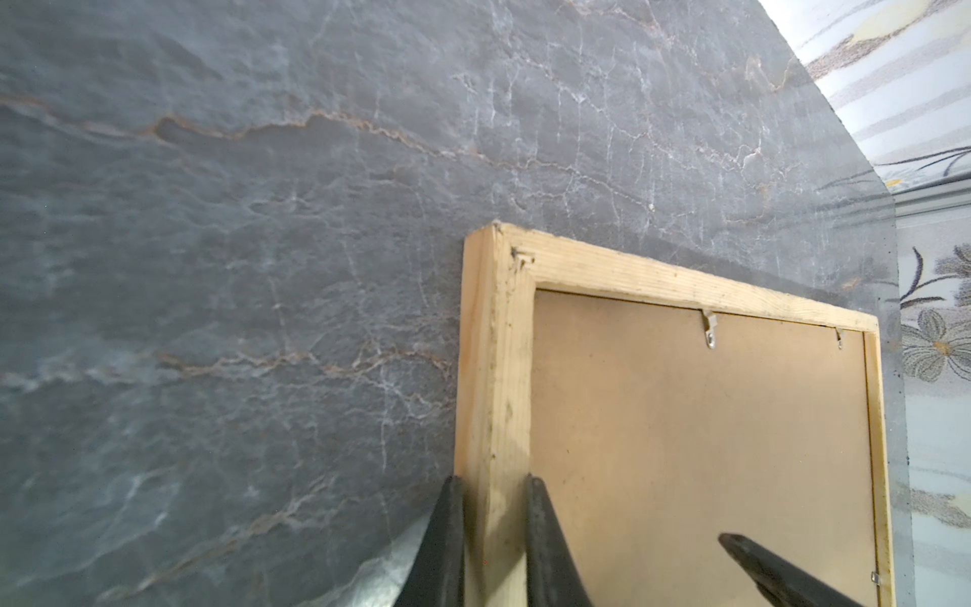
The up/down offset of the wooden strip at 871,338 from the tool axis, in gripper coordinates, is 9cm down.
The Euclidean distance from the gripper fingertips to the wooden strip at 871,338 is 43cm.
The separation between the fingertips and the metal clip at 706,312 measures 15cm.
